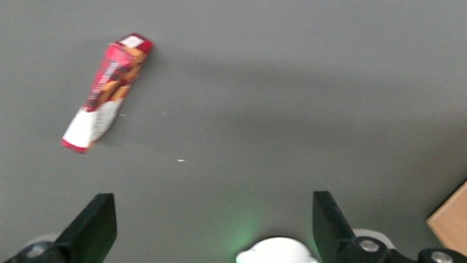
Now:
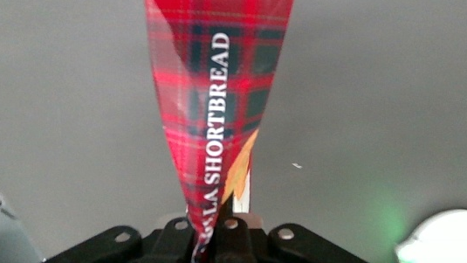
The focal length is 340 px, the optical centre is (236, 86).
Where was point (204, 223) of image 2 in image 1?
moved
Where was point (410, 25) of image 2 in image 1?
[281, 92]
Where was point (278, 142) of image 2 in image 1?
[172, 139]
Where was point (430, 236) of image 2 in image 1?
[262, 250]
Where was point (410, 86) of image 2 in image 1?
[273, 133]
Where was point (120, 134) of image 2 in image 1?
[67, 93]
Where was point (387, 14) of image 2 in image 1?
[267, 79]
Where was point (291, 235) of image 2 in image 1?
on the gripper
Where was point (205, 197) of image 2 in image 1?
moved
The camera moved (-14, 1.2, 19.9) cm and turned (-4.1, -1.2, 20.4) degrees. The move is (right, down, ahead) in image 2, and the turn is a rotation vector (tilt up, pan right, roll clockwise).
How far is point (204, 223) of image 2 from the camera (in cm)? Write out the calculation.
Match in image 1: it moved, so can't triangulate
Depth by eye ≈ 10.9 cm
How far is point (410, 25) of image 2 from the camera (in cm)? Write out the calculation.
Match in image 1: (281, 92)
Lens distortion: small
With the camera's turn undone = (281, 92) rotated by (4.1, 1.2, -20.4) degrees = (283, 51)
Disparity in x = 283 - 410 = -127 px
Pixels from centre = 283 - 236 = 47 px
Depth = (focal length * move right - pixels from centre * move ahead) / disparity = (340 * (-14) - 47 * 19.9) / (-127) = (-4760 - 935.3) / (-127) = -5695.3 / (-127) = 44.8 cm
